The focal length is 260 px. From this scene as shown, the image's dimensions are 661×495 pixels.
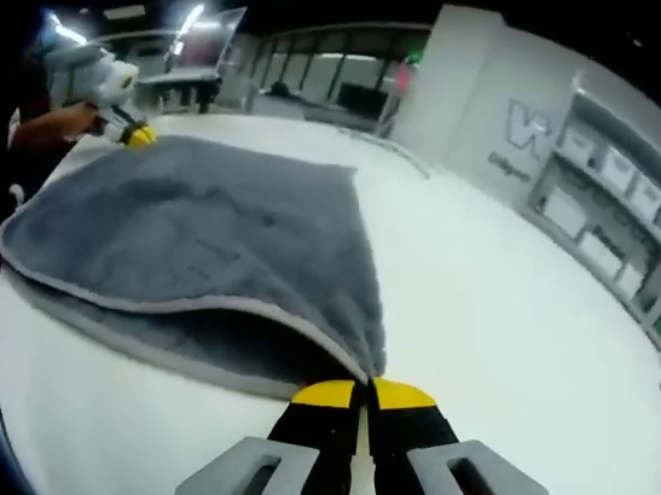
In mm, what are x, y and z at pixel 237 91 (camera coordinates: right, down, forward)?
(-1436, -2332, 3132)

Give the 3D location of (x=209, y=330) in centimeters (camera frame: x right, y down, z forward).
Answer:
(-6.4, 4.2, 11.9)

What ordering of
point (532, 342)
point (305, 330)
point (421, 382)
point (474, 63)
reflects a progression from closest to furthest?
1. point (305, 330)
2. point (421, 382)
3. point (532, 342)
4. point (474, 63)

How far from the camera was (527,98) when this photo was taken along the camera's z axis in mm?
1677

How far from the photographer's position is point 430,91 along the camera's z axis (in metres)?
2.47

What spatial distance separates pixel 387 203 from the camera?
37.1 cm

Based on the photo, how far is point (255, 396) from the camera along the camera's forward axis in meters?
0.10

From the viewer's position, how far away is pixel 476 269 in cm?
27.7

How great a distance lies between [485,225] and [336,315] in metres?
0.46

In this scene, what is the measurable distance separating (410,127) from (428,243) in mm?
3011

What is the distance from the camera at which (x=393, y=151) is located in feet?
2.89

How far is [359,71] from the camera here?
3.44 m

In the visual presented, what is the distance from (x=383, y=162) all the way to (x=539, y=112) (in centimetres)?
240.4

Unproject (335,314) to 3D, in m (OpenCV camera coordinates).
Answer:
(0.002, 0.037, 0.139)

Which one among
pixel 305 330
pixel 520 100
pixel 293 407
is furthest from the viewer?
pixel 520 100

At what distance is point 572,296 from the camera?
0.32 metres

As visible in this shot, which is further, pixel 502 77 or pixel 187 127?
pixel 502 77

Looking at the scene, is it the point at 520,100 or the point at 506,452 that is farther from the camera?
the point at 520,100

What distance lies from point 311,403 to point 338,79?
469.0 centimetres

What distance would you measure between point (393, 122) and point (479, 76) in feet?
4.10

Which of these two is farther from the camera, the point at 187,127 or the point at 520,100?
the point at 520,100

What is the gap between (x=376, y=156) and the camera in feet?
2.24

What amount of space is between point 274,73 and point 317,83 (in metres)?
1.22
